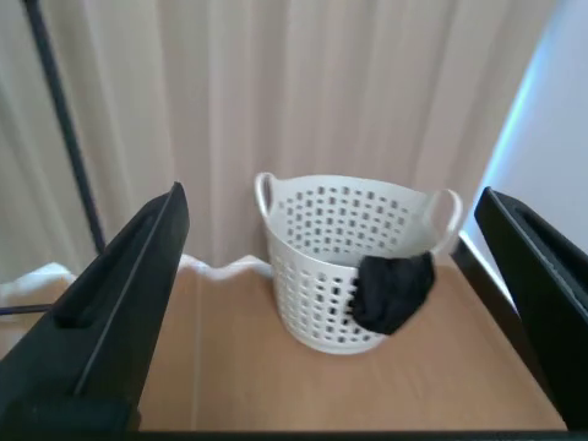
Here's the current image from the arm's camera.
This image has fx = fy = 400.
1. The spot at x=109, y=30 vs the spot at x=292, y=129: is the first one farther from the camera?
No
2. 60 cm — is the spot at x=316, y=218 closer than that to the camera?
No
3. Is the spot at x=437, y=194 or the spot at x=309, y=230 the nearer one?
spot at x=437, y=194
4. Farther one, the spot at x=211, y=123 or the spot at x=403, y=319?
spot at x=211, y=123
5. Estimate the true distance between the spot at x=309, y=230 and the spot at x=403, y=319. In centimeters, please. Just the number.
43.6
